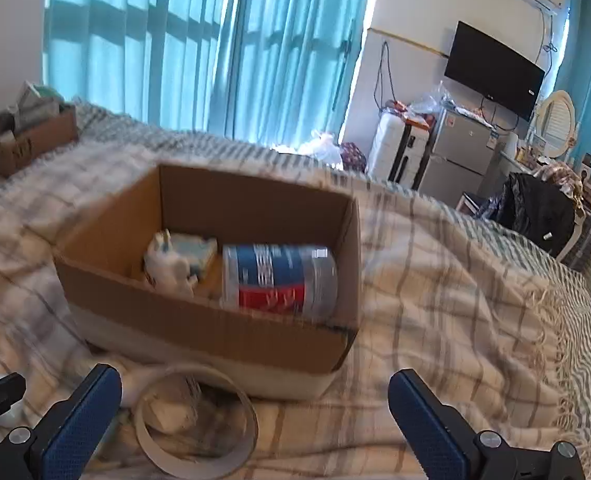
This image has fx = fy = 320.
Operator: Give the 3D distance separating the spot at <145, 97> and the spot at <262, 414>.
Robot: Best guess: 1553 mm.
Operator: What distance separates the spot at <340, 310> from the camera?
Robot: It's 236 mm away.
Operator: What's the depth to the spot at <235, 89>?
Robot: Around 2161 mm.
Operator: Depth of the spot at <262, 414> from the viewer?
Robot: Depth: 217 mm.
